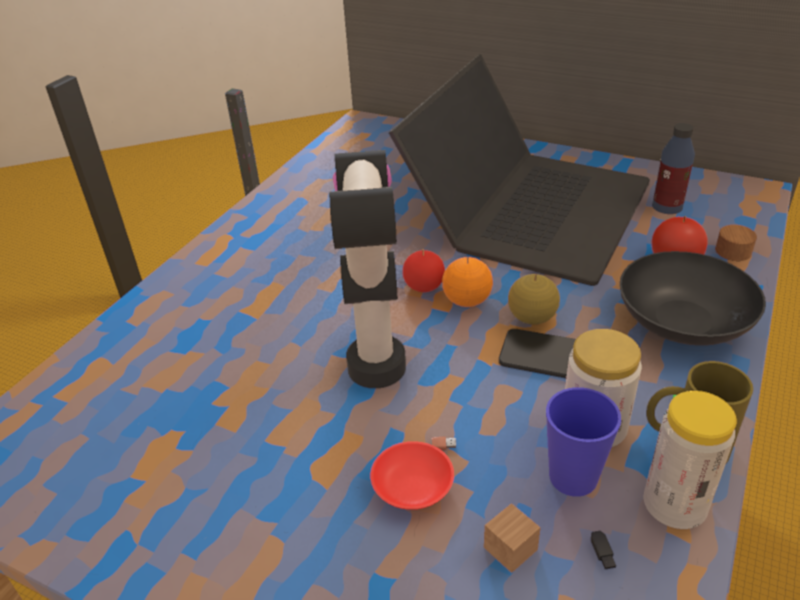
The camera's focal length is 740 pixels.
camera-to-bowl located at (691, 297) minus camera-to-jar located at (689, 459)?
(A) 0.96 metres
(B) 0.60 metres
(C) 0.37 metres
(D) 0.23 metres
-> C
Would the plug located at (603, 549) be more than 1.7 metres from the camera in this shot?
(A) No
(B) Yes
-> A
Please tell me the depth of the spot at pixel (13, 84) as seen from the camera.
(A) 2.18 metres
(B) 1.43 metres
(C) 3.32 metres
(D) 5.05 metres
-> C
